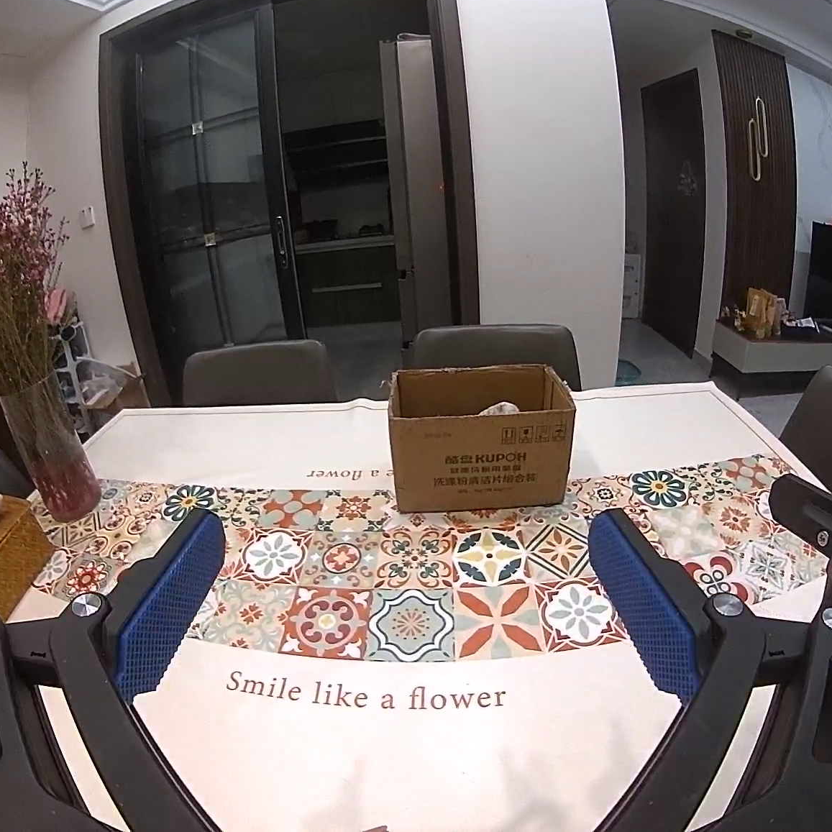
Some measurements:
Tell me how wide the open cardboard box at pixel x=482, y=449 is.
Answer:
Maybe 229 millimetres.
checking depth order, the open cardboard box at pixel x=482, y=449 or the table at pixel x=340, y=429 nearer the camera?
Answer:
It looks like the open cardboard box is nearer.
